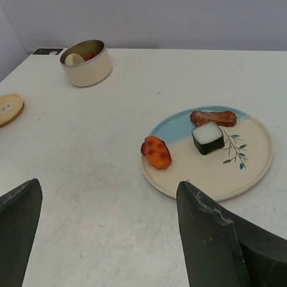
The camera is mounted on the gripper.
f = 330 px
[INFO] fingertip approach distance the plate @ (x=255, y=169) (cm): 20.2
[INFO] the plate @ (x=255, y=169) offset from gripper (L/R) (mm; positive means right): 201
